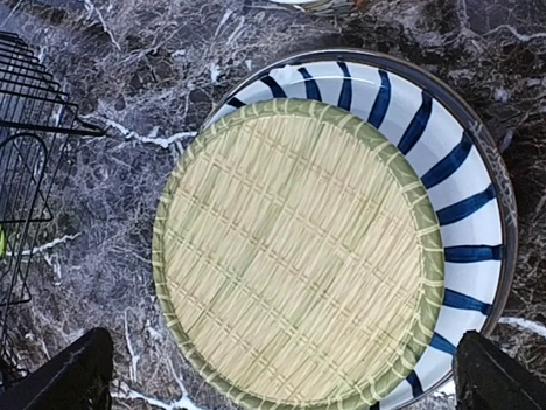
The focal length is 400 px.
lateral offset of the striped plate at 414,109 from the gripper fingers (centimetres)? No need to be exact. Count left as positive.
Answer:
-7
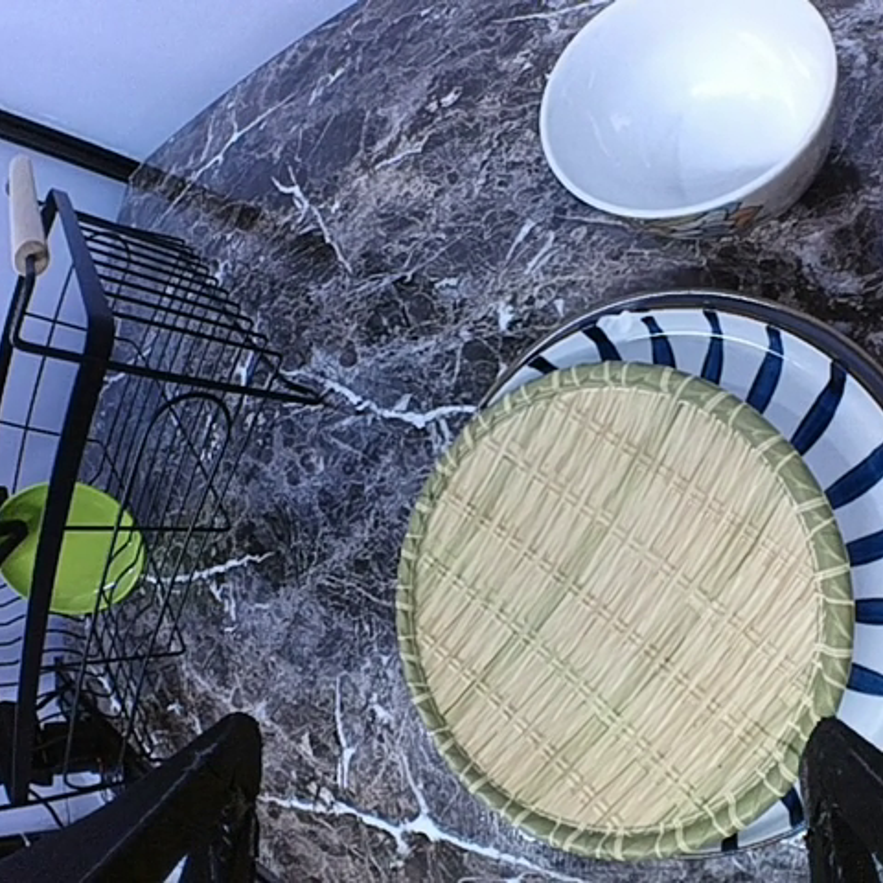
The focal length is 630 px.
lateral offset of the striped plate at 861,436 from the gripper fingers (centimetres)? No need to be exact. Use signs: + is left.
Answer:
-11
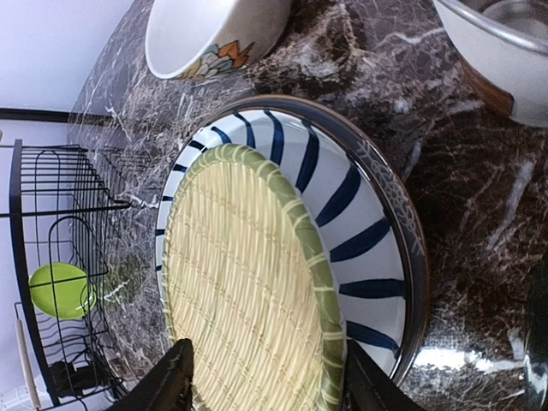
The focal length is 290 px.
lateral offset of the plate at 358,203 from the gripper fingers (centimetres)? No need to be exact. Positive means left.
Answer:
-4
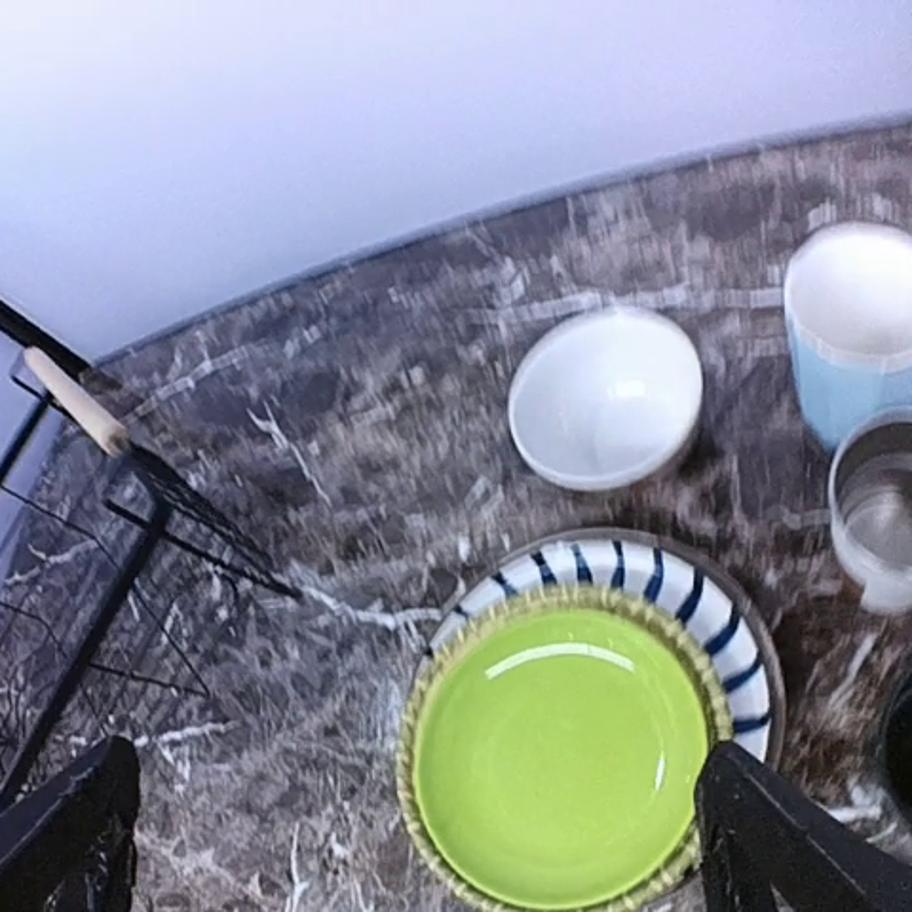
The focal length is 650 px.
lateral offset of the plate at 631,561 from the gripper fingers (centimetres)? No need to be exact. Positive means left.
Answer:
-11
